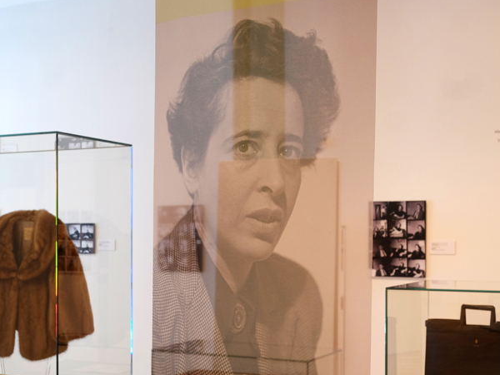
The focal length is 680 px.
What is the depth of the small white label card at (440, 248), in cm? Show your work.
Opposite edges: (429, 248), (455, 248)
Physical size ≈ 19.3 cm
Size in pixels = 455 − 429 = 26 px
Depth = focal length × physical size / size in pixels = 680 × 19.3 / 26 = 504.8 cm
